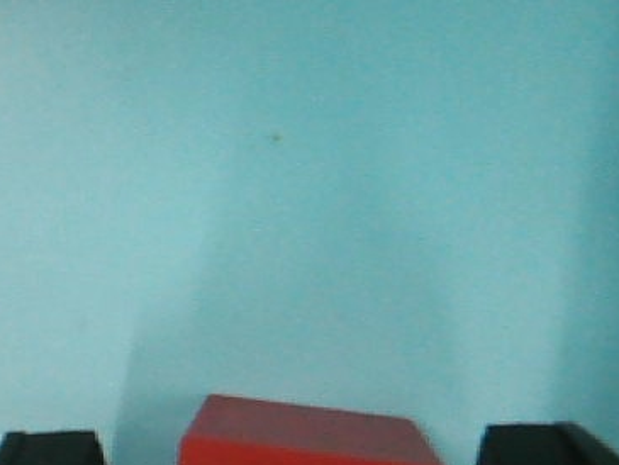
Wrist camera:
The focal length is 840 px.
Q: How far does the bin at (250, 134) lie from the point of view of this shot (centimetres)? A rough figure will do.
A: About 15 cm.
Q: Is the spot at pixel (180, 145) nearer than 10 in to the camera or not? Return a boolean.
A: true
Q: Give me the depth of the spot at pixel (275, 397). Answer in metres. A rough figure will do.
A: Around 0.15 m.
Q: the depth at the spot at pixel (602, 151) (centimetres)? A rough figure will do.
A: The camera is 15 cm from the spot at pixel (602, 151).
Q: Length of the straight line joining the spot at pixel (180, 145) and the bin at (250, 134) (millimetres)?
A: That's roughly 12 mm.
